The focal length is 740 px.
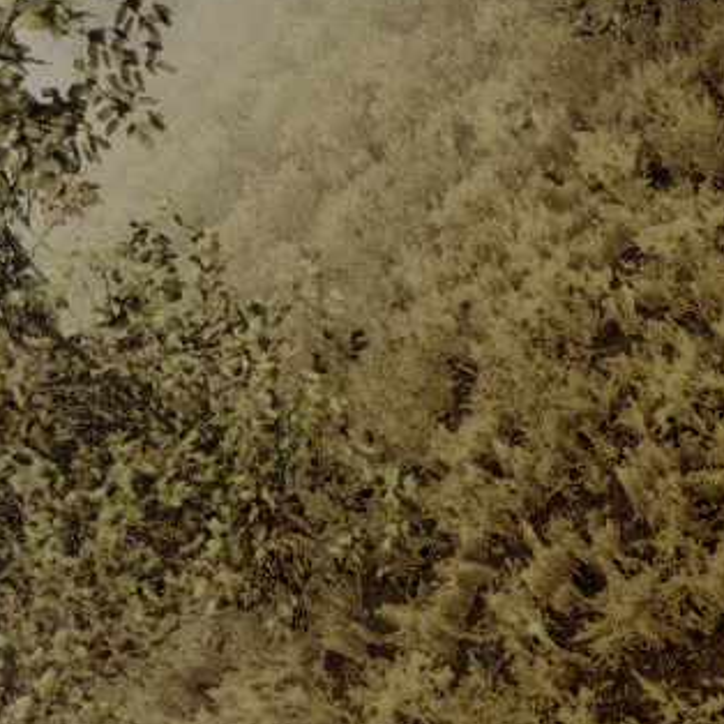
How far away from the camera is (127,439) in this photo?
3465mm

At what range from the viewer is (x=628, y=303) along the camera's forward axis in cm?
415

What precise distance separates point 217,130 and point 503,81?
425 centimetres

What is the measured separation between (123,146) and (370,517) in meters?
9.96

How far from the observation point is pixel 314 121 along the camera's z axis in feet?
26.3

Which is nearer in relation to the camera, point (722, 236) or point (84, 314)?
point (722, 236)

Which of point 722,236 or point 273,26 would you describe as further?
point 273,26

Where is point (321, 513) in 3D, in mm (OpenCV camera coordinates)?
(-254, 1061, 5094)

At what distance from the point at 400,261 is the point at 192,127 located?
583cm

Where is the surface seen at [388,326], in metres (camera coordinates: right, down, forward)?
(0.24, -0.24, 5.83)

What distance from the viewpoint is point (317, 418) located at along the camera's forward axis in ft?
12.0

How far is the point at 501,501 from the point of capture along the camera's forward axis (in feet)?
13.0

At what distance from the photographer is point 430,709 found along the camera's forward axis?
3635 mm

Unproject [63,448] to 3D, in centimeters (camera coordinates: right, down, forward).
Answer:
(-135, 44, 371)

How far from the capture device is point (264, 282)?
7369 mm

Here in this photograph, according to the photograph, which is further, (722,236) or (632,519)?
(722,236)

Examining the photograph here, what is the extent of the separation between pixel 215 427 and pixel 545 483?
1710 millimetres

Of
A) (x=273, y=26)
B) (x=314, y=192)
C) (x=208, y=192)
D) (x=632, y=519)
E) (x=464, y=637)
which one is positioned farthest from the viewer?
(x=273, y=26)

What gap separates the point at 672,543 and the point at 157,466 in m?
2.32

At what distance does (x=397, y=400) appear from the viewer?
487 centimetres

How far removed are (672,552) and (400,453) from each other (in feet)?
7.65

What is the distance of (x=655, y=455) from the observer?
3327 mm

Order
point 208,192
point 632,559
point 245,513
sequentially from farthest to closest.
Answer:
1. point 208,192
2. point 632,559
3. point 245,513
